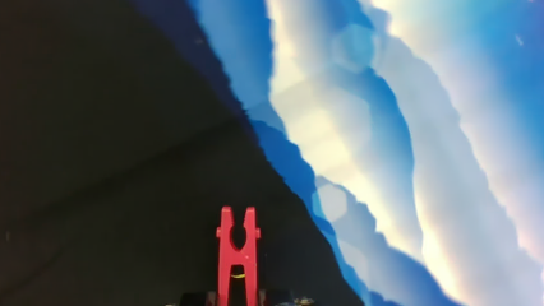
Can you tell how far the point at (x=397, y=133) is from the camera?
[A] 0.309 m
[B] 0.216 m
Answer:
A
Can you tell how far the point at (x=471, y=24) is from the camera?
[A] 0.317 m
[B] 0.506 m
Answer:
A
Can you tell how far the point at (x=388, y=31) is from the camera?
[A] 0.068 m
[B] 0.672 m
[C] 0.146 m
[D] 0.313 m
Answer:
D
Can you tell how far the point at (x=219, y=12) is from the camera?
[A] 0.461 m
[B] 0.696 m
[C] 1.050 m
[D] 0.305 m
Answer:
D
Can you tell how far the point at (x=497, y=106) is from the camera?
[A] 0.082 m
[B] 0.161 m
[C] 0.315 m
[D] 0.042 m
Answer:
C
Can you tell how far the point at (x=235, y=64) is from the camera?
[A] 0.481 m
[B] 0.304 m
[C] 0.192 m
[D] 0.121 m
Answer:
B
